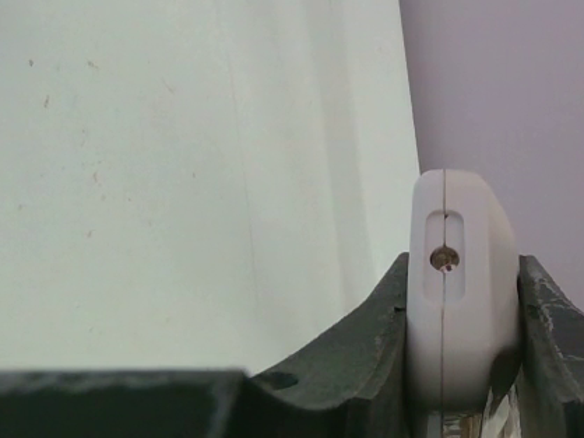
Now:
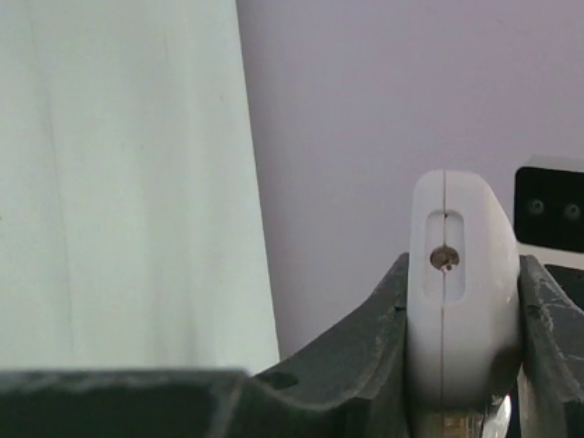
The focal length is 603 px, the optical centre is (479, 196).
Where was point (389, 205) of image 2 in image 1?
[542, 154]
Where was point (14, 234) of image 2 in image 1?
[205, 189]
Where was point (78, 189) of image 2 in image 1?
[257, 145]
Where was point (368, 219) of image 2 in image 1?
[521, 168]
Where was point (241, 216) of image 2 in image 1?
[399, 165]
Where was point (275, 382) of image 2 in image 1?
on the gripper
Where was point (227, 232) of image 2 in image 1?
[387, 182]
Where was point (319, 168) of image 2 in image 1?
[473, 117]
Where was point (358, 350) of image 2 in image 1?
on the gripper
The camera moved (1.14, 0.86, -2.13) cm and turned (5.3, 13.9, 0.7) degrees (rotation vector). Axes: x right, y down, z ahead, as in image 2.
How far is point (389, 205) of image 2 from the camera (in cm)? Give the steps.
Same point in image 1: (542, 154)
Lens distortion: small
Corrected for the turn = (542, 154) rotated by (-5.3, -13.9, -0.7) degrees = (395, 210)
Parallax in x = 395 - 389 = 6 px, too small to triangulate
Depth ≈ 87.5 cm
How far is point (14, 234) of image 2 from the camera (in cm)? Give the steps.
Same point in image 1: (205, 189)
Lens distortion: too large to triangulate
Depth ≈ 34.0 cm
